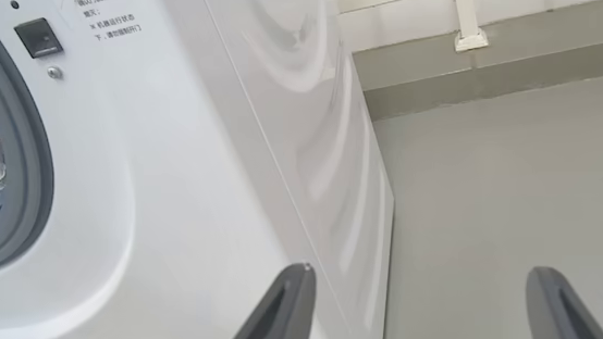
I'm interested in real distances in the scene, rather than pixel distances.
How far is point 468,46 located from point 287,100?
729 mm

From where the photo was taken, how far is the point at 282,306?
0.09 metres

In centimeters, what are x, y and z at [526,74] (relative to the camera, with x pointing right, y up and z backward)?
(45.2, 19.3, -101.2)

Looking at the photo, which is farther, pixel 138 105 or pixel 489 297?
pixel 489 297

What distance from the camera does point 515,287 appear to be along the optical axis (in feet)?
2.05

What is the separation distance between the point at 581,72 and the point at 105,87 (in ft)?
3.08

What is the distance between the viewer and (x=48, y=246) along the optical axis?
0.47 meters

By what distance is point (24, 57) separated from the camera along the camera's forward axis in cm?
37.5

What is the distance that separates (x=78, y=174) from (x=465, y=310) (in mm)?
449

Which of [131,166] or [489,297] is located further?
[489,297]

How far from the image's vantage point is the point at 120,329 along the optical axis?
0.48 meters

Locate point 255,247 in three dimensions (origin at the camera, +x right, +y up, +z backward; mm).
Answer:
(-32, -58, -403)

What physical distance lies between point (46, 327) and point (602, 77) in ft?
3.34

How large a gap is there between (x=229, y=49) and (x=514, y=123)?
73.6 centimetres

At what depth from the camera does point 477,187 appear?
2.716 ft

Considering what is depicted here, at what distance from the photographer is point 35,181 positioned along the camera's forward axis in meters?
0.43

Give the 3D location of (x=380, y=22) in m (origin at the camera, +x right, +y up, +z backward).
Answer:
(0.177, 0.324, -1.170)

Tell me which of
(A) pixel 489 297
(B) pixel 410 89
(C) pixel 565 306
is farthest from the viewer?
(B) pixel 410 89

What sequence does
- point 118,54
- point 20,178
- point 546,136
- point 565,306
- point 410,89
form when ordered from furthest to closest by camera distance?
point 410,89 > point 546,136 > point 20,178 > point 118,54 > point 565,306

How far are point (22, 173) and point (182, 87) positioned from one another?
161 mm

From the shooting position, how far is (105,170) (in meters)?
0.41

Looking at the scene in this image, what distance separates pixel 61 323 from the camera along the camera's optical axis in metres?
0.50

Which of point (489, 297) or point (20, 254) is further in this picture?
point (489, 297)
